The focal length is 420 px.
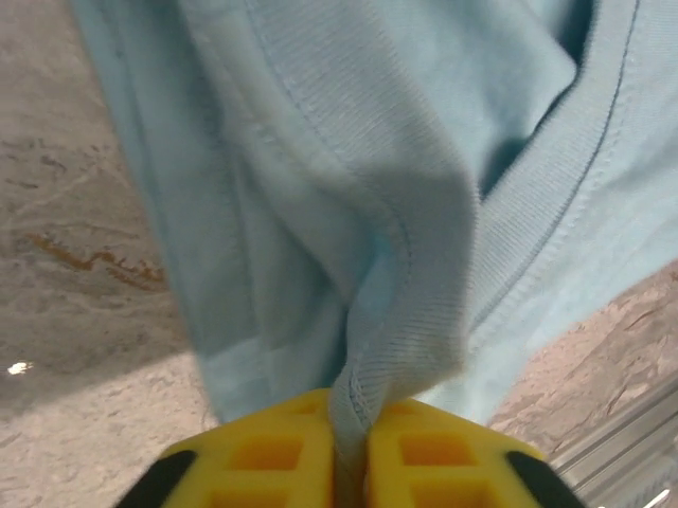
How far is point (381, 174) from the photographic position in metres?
0.09

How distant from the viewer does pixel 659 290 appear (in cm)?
22.0

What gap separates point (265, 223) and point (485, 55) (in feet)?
0.23

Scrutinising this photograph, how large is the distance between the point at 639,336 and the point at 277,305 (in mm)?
218

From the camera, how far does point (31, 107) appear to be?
75mm

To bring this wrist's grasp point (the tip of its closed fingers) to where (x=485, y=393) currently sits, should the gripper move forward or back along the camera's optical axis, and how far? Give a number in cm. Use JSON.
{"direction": "forward", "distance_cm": 7.7}

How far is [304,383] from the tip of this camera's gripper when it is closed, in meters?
0.03

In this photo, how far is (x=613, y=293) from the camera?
193mm

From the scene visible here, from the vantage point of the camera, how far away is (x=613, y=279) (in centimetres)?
18.6

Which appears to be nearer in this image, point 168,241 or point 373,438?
point 373,438

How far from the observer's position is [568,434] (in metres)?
0.23

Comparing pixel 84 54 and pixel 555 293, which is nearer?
pixel 84 54

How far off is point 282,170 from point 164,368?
0.194 ft

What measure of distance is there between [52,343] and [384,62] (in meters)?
0.09

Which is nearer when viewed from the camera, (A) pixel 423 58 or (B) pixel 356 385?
(B) pixel 356 385

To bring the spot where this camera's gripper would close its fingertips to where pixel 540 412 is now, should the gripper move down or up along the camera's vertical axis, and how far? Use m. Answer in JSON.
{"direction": "down", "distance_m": 0.043}

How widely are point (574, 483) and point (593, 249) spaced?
17.4 cm

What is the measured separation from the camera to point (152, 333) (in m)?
0.10

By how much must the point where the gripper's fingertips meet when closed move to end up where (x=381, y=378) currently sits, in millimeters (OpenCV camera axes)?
(5, -13, -19)

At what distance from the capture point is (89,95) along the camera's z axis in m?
0.08

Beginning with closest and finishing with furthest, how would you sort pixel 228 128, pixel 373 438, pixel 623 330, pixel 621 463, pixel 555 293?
pixel 373 438 → pixel 228 128 → pixel 555 293 → pixel 623 330 → pixel 621 463

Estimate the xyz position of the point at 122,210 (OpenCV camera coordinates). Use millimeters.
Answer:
(-47, -9, 88)

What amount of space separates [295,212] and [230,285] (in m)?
0.03

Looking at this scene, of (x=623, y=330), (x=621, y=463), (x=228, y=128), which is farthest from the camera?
(x=621, y=463)

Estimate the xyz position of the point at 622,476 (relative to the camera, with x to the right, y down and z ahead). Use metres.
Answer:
(0.195, 0.156, 0.289)

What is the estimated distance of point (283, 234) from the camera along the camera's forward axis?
0.335 ft

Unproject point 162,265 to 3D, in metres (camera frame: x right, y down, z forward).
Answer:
(-0.042, 0.002, 0.096)
